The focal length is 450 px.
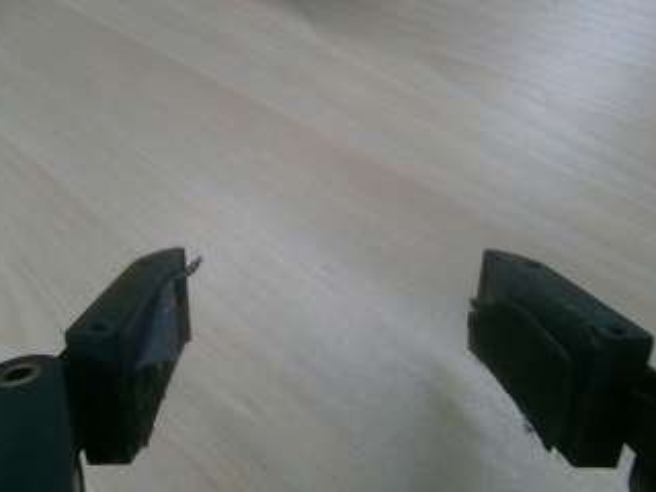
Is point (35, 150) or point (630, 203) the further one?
point (35, 150)

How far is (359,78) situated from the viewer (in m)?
0.20

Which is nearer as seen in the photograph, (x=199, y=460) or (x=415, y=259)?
(x=199, y=460)

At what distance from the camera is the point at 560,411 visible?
0.07m

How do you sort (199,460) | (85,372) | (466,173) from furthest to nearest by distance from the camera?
(466,173)
(199,460)
(85,372)

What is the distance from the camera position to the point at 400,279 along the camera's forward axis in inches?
5.73

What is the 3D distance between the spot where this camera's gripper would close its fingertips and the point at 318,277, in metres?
0.03

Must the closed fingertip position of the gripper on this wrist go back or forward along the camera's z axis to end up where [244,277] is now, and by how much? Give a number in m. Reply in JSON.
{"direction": "forward", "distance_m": 0.034}

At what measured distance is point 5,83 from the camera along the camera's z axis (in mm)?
206

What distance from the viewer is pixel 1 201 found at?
0.550 feet

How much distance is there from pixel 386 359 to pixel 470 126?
0.330ft

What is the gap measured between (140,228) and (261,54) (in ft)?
0.34

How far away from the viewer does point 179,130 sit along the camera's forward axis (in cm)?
18.4

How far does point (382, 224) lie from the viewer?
0.513 feet

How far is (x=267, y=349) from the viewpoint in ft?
0.44

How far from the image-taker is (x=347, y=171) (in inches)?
6.66

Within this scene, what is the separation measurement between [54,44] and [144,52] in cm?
5.4

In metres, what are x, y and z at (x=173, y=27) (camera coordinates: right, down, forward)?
(-0.080, -0.113, 0.223)

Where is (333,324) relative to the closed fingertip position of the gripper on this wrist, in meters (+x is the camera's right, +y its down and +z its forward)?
(0.002, 0.018, 0.025)

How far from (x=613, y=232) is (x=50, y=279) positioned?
0.19 meters

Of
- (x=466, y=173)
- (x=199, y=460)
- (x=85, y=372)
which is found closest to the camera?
(x=85, y=372)

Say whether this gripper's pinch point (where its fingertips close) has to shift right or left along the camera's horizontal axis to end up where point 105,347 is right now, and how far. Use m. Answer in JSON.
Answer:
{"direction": "left", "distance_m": 0.032}

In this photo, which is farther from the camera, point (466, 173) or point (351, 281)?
point (466, 173)

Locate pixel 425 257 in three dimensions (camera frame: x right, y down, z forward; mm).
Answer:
(32, 4, 149)

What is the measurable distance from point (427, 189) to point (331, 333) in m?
0.06

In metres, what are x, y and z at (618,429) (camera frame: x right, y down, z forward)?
(0.044, 0.028, 0.072)

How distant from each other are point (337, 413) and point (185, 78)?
0.16m
